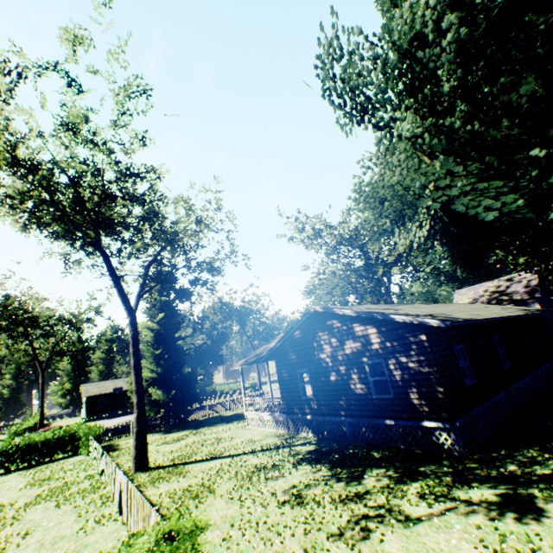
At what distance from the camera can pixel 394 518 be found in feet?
22.4

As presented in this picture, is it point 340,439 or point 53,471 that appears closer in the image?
point 340,439

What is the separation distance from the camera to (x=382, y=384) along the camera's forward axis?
22969mm

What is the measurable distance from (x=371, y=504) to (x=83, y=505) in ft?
37.5

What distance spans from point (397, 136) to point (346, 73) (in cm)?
397

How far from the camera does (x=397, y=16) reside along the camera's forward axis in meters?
8.18

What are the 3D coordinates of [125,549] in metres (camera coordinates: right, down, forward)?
(-2.33, 4.23, 4.28)

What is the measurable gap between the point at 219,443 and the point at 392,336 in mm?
12943

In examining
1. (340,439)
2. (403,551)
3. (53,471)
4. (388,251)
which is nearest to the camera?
(403,551)

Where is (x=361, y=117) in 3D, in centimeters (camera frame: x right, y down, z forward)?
(360, -670, 1168)

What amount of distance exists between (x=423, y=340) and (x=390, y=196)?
7.88 m

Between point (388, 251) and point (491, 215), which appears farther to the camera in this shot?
point (388, 251)

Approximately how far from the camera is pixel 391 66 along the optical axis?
8555mm

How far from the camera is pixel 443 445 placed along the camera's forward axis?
10867 millimetres

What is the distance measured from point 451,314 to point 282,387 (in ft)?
34.8

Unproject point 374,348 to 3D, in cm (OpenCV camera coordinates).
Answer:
(445, 327, 1254)

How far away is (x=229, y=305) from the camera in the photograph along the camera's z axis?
54062mm

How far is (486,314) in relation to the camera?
13.2 metres

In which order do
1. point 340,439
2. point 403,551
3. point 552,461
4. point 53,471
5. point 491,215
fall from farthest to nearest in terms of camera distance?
1. point 53,471
2. point 340,439
3. point 491,215
4. point 552,461
5. point 403,551

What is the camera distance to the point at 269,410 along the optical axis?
2031 cm

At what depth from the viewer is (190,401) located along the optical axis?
27.7 meters

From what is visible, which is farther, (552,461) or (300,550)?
(552,461)

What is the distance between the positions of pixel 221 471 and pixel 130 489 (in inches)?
188
